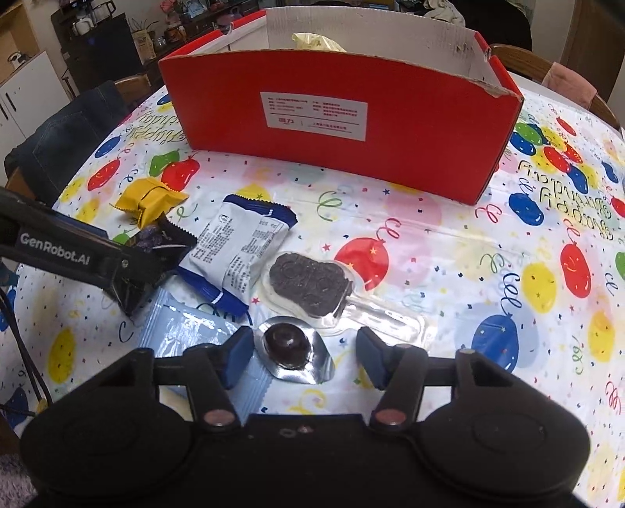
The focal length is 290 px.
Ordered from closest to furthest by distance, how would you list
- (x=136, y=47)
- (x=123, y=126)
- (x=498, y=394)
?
1. (x=498, y=394)
2. (x=123, y=126)
3. (x=136, y=47)

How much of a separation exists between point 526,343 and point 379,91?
0.634ft

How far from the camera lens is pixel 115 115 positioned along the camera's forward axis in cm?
44.6

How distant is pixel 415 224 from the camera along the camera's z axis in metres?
0.204

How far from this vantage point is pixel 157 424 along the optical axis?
49 millimetres

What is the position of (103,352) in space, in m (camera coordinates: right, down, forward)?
(-0.150, 0.064, 0.170)

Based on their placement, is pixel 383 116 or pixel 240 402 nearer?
pixel 240 402

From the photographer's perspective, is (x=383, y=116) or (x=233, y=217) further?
(x=233, y=217)

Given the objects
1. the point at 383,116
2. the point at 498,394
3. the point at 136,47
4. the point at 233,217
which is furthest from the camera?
the point at 136,47

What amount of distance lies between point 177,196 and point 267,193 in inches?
3.29

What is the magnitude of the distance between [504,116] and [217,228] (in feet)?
0.683

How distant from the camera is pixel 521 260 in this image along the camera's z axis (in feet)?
0.595

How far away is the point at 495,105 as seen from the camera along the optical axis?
129 mm

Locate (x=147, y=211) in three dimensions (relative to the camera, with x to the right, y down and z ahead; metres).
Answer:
(-0.131, -0.045, 0.212)

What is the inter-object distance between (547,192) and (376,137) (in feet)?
0.650

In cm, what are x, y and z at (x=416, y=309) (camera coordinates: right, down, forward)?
(6.9, 2.7, 17.3)

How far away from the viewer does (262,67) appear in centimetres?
16.5

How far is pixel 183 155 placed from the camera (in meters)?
0.269

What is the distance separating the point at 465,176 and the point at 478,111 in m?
0.059

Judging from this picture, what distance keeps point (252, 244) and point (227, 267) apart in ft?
0.074

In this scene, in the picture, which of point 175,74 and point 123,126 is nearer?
point 175,74

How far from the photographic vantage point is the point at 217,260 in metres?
0.181

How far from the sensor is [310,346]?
0.161 metres
